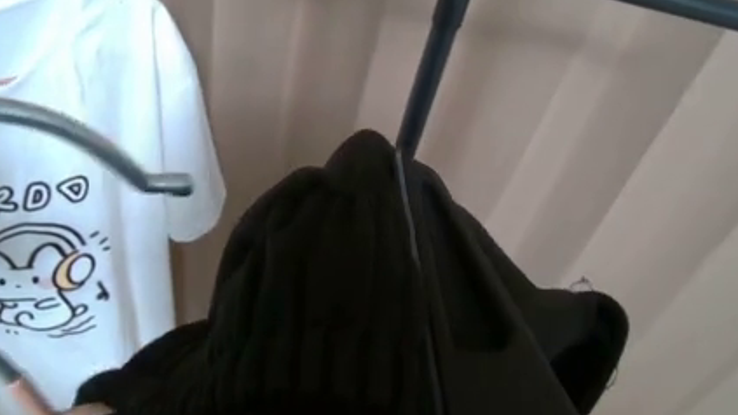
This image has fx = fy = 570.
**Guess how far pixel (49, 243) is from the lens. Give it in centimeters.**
61.6

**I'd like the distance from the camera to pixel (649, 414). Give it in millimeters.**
1161

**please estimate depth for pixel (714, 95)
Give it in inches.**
27.9

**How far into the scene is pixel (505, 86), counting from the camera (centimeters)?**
72.9

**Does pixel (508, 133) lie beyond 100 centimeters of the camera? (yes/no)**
No.

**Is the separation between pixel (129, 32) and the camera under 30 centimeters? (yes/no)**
No.

